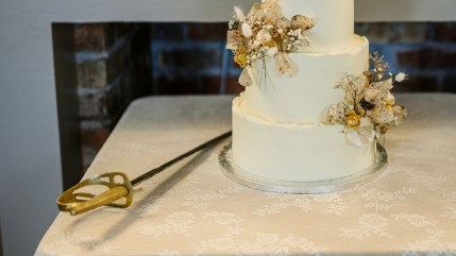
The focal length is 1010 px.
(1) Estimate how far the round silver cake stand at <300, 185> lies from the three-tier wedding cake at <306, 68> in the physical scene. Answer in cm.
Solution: 21.2 cm
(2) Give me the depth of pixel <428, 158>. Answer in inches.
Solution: 76.9 in
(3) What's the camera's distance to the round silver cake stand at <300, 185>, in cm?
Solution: 181.4 cm
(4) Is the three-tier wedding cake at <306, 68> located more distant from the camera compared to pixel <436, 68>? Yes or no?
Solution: no
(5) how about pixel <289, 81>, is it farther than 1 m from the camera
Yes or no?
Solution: yes
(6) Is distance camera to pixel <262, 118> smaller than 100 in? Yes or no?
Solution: yes
